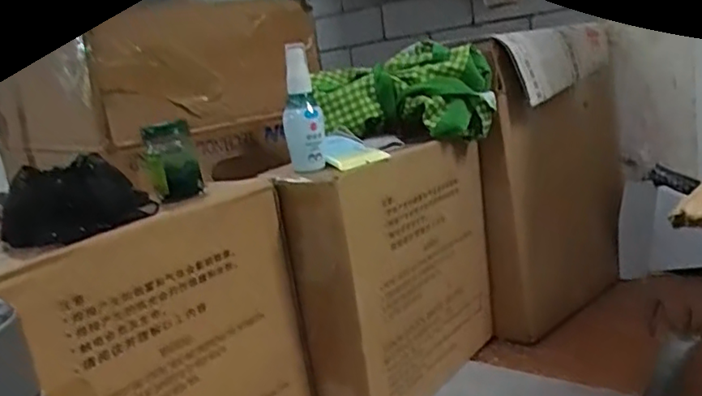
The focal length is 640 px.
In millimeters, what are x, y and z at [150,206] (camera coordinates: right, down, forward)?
(-163, 7, 522)

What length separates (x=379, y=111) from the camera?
745 millimetres

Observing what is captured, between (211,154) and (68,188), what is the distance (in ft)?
1.075

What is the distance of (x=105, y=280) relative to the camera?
46.9 cm

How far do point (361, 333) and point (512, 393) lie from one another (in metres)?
0.199

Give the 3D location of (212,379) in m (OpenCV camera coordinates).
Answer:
(-0.117, 0.153, 0.543)

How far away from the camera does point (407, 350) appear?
0.668 meters

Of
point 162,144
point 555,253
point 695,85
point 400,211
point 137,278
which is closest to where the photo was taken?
point 137,278

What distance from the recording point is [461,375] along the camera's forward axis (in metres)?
0.741

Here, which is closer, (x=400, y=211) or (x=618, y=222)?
(x=400, y=211)

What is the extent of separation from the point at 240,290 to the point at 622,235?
0.658m

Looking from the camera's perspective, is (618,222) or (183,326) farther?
(618,222)

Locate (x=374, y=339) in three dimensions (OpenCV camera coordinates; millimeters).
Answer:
(23, 136, 618)

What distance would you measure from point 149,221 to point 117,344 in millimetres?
96

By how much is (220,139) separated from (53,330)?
16.14 inches

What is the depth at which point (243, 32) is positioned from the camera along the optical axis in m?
0.841

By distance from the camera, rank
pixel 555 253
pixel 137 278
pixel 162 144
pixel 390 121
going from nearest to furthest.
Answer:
pixel 137 278
pixel 162 144
pixel 390 121
pixel 555 253

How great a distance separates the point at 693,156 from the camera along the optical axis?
962 mm

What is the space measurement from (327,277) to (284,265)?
45 mm

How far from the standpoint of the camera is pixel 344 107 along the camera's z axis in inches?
28.97

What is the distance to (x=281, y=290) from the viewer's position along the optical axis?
0.610m

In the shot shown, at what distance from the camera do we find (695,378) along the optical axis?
26.62 inches

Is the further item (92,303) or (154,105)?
(154,105)
